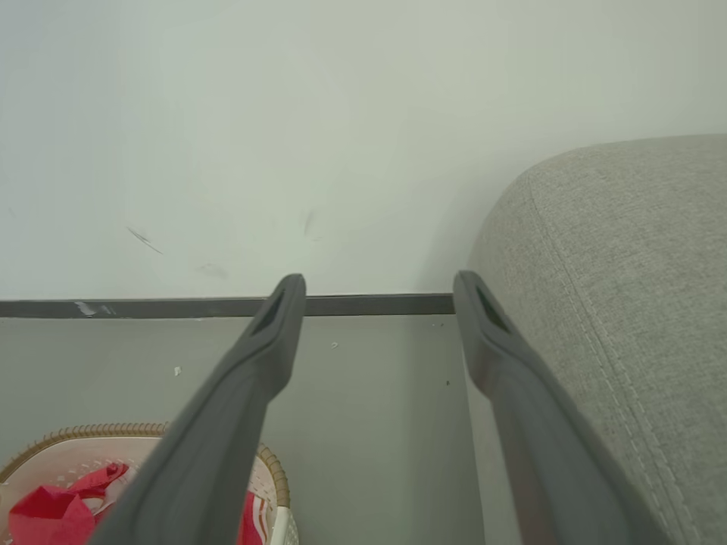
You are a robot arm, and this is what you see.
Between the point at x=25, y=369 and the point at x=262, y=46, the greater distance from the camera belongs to the point at x=25, y=369.
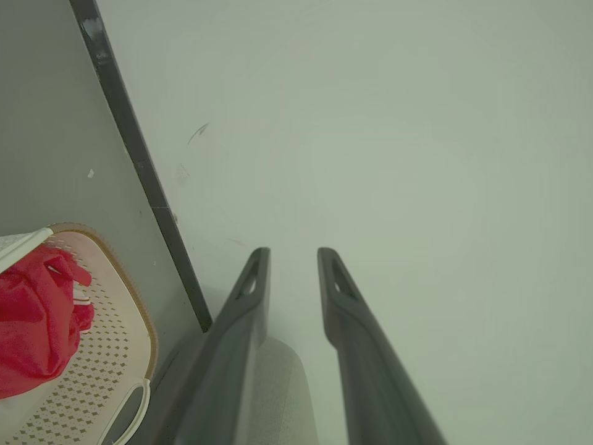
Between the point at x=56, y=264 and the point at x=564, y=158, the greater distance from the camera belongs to the point at x=564, y=158.
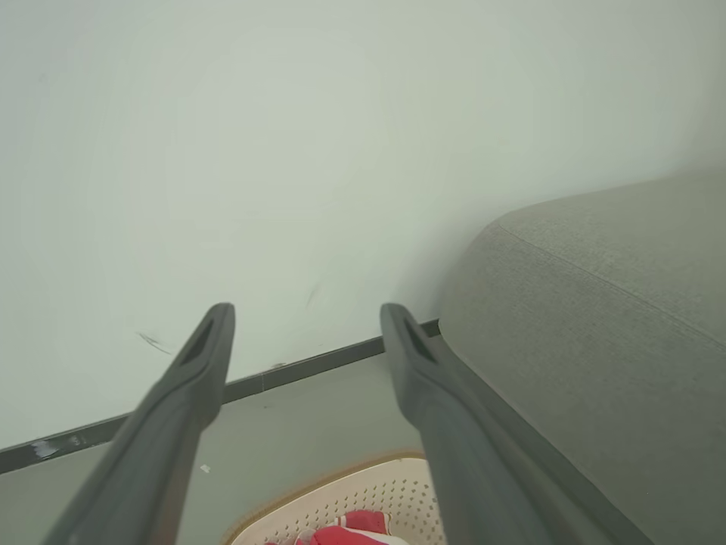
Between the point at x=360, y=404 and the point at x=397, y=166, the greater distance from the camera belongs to the point at x=360, y=404.
